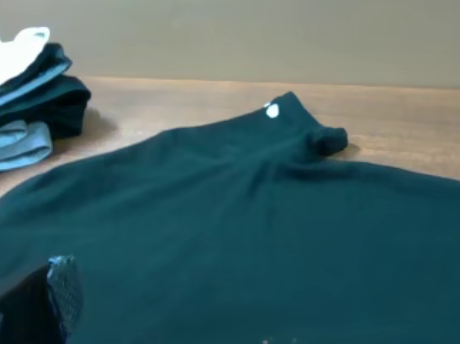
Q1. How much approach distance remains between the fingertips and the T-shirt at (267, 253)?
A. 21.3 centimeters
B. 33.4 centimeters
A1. A.

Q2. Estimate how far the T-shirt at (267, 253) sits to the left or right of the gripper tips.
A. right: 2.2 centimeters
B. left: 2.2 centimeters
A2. B.

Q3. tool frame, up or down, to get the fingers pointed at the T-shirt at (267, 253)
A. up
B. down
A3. B.

